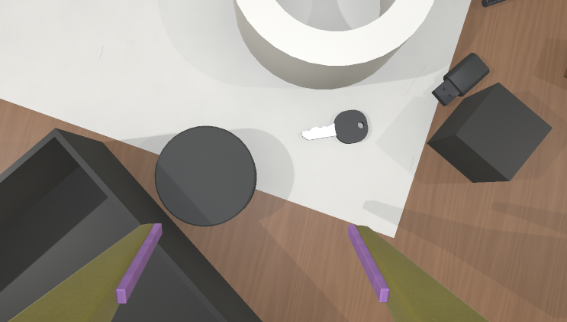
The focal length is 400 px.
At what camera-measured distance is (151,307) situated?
0.23 m

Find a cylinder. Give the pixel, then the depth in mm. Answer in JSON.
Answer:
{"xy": [205, 176], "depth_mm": 219}

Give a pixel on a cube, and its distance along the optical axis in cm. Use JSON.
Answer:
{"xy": [490, 135], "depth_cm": 21.6}

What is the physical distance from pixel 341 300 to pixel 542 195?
0.14 m

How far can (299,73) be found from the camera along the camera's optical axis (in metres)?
0.23

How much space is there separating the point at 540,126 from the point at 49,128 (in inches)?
11.21

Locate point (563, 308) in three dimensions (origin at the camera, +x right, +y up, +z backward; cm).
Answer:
(17.5, -9.2, -24.9)

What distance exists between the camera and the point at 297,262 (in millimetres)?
244

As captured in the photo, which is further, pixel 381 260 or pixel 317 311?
pixel 317 311

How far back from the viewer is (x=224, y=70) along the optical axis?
0.25 m

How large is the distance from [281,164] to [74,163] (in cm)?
12.2

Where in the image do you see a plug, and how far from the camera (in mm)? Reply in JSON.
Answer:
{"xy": [461, 79], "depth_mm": 249}

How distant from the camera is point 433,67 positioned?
0.26m

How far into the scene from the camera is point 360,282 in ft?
0.80

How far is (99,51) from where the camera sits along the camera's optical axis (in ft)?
0.81

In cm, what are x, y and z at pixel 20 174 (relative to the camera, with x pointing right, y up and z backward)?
(-13.0, -0.7, -19.4)

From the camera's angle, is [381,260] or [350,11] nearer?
[381,260]

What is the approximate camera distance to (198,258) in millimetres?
225

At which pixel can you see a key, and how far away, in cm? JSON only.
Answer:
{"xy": [342, 128], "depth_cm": 24.8}

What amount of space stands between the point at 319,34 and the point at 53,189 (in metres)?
0.18
